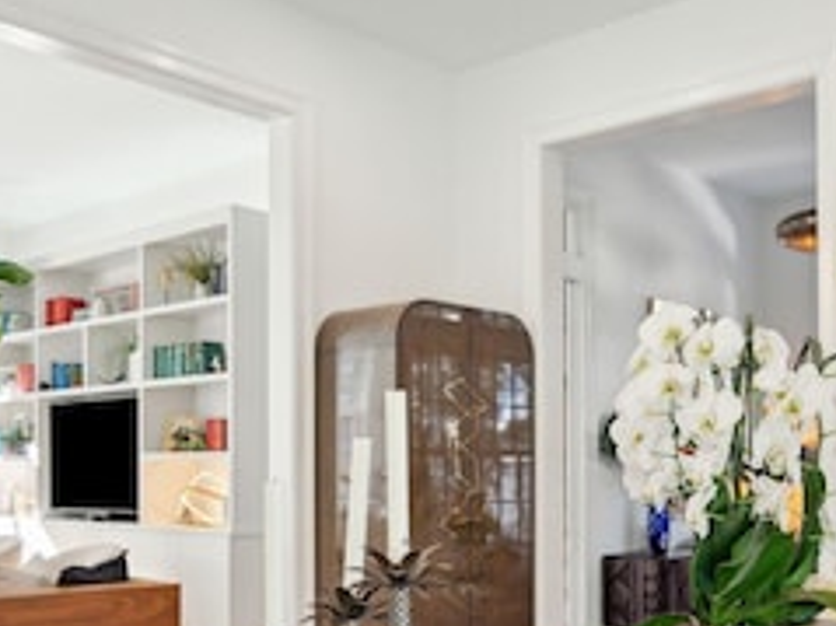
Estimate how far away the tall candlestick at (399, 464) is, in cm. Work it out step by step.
Opposite edges: (397, 388), (397, 560)
Actual size: about 15.9 cm
Size in the image = 560 - 388 = 172 px
Focal length: about 1080 px
Distance = focal length * actual size / size in the image = 1080 * 15.9 / 172 = 99.8 cm
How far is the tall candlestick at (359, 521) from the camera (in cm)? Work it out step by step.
Opposite edges: (362, 436), (354, 583)
Actual size: about 13.7 cm
Size in the image = sqrt((362 - 354)^2 + (583 - 436)^2) = 147 px
Distance = focal length * actual size / size in the image = 1080 * 13.7 / 147 = 100.7 cm
